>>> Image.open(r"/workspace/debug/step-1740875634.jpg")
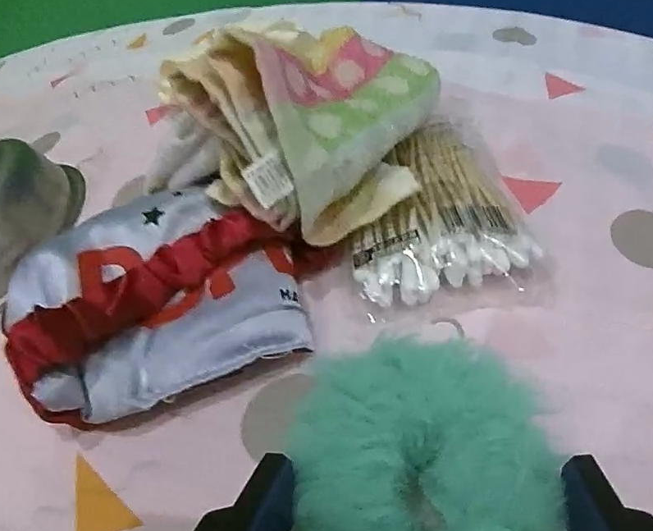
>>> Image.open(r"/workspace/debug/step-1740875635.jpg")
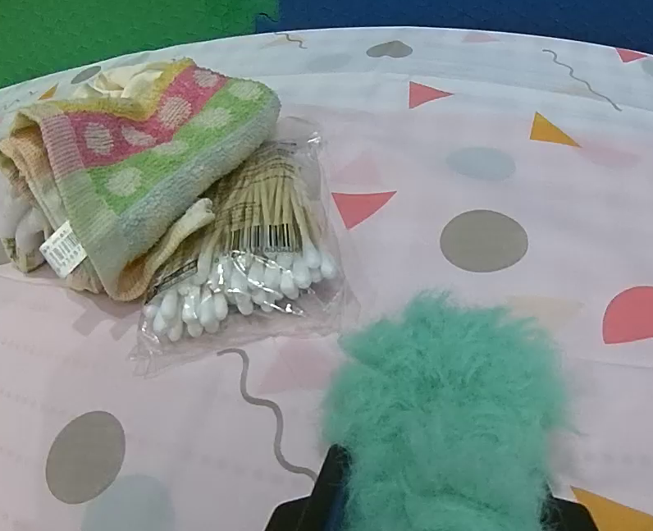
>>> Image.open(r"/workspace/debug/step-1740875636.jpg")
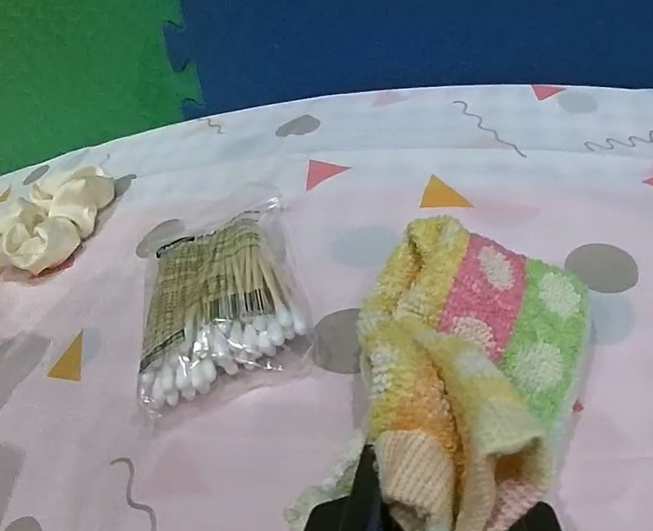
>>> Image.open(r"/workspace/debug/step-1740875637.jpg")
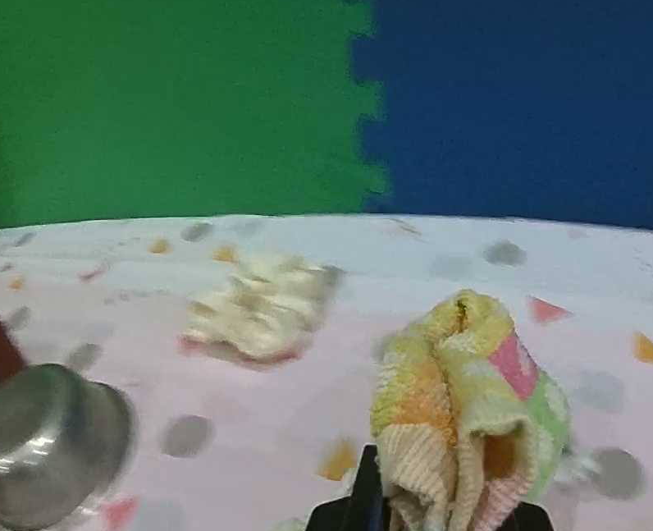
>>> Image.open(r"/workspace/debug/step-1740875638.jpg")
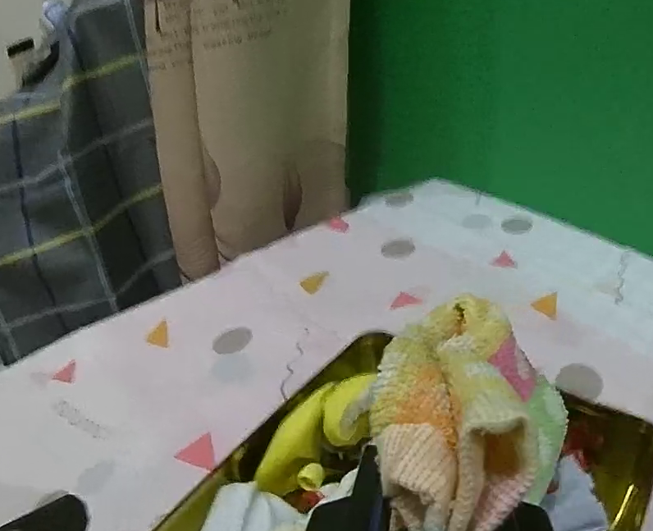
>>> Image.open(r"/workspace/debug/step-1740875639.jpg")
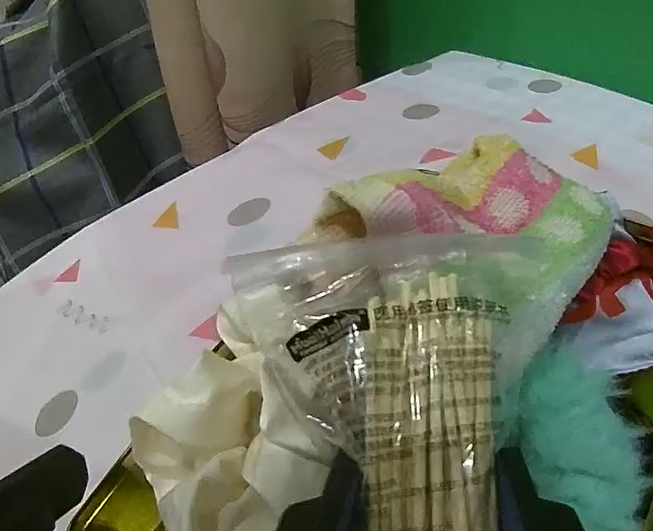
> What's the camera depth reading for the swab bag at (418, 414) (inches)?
4.1 in
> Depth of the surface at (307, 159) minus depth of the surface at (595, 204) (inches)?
8.8 in
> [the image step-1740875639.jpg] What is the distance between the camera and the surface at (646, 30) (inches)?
13.3 in
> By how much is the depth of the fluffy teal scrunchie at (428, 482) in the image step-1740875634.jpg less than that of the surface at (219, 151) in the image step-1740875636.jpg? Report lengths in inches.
9.4 in
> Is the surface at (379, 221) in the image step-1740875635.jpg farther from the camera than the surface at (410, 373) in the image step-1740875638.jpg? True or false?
true
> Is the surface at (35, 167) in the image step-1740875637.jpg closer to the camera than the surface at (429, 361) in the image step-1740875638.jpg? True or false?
false
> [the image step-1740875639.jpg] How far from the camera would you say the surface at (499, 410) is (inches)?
4.2 in
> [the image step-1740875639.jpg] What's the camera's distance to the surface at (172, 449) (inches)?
5.3 in
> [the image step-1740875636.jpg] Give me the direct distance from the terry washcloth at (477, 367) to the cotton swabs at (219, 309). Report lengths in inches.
4.3 in
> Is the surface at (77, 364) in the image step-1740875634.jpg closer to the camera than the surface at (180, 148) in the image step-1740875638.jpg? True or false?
true
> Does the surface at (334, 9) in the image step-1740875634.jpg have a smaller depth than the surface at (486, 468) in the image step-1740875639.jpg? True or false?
false
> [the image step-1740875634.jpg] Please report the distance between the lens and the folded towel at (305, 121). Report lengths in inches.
6.4 in
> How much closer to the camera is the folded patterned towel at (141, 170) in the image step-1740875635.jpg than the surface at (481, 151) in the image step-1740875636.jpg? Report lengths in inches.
3.9 in
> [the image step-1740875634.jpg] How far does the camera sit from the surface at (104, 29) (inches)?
18.7 in
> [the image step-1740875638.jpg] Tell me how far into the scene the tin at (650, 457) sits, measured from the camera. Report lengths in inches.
7.1 in
